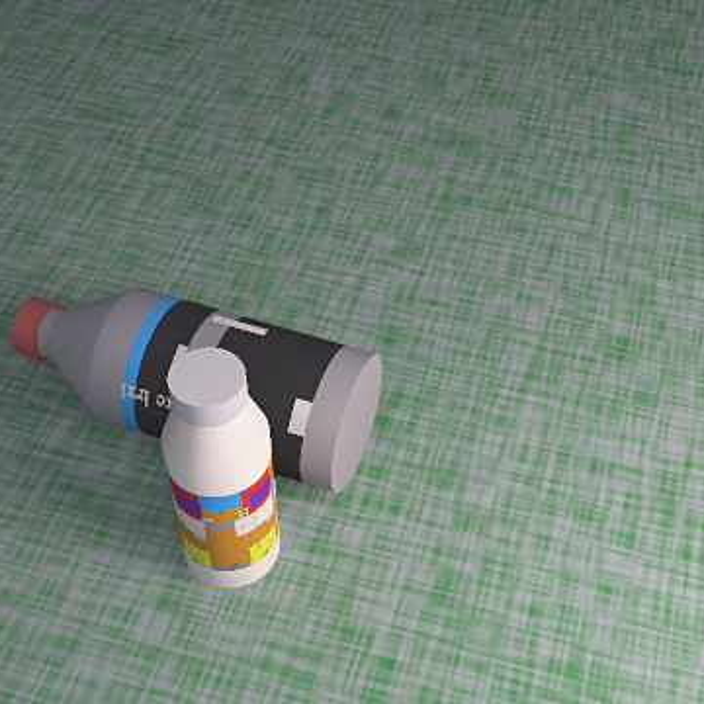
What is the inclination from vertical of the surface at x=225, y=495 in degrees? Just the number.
0
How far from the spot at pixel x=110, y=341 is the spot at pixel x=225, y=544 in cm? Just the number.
11
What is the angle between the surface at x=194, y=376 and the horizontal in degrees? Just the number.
0
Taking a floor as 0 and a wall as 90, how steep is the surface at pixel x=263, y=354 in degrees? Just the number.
4
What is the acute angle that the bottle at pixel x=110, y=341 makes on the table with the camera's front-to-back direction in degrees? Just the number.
69
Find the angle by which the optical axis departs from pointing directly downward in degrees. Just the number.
41
